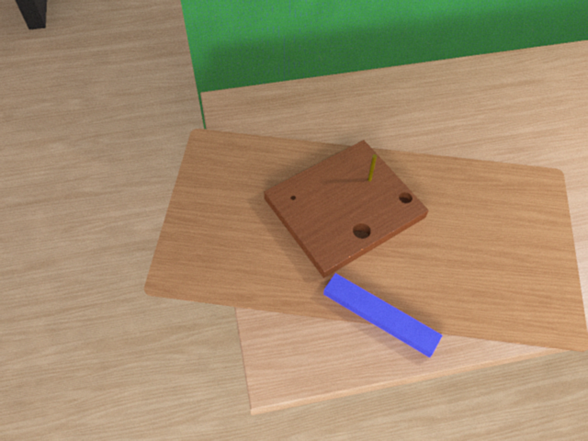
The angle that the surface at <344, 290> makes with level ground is 0°.
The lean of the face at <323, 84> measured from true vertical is 90°.
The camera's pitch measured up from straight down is 32°.
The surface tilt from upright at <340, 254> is 90°.
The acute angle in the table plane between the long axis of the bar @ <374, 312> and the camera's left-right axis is 33°.
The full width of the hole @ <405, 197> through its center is 21 millimetres.
